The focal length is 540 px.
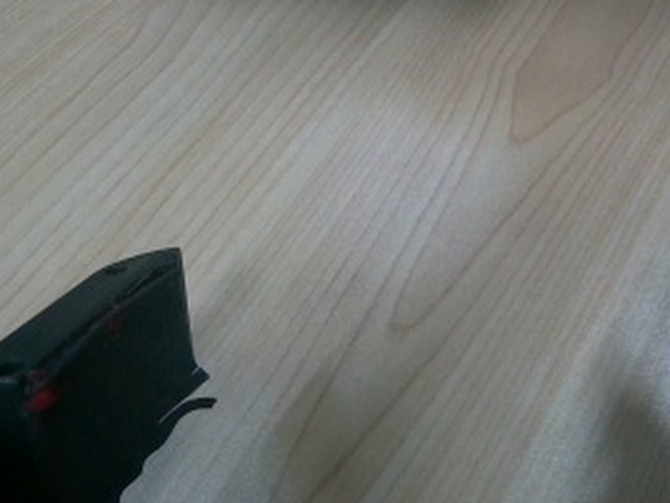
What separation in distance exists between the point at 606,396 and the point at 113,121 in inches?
5.91

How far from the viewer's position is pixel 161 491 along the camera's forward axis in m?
0.113

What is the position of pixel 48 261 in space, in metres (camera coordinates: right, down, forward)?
(-0.073, 0.003, 0.147)

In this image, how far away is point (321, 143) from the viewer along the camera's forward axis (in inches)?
5.75

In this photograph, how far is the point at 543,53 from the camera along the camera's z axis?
14.6 centimetres

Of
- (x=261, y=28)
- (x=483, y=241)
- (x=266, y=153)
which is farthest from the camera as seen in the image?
(x=261, y=28)

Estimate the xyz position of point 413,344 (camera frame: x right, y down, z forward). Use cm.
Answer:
(1.7, 2.0, 11.5)

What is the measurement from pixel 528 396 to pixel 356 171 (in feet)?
0.227

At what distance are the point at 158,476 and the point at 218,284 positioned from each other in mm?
43

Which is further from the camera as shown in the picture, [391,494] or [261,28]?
[261,28]

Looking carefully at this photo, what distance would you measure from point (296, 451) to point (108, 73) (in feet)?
0.434

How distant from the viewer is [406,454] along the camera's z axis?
105mm

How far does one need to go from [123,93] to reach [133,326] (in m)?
0.115

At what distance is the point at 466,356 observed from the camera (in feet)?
0.364

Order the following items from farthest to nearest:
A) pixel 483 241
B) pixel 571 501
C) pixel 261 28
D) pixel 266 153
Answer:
pixel 261 28
pixel 266 153
pixel 483 241
pixel 571 501

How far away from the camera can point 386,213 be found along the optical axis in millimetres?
132

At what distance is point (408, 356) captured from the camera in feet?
0.373

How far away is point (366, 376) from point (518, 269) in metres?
0.041

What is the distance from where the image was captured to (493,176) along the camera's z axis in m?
0.130

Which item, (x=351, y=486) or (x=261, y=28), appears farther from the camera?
(x=261, y=28)

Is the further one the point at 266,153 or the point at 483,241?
the point at 266,153

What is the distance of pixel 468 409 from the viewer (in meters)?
0.106

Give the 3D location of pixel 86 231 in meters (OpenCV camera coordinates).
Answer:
(-0.064, -0.005, 0.149)
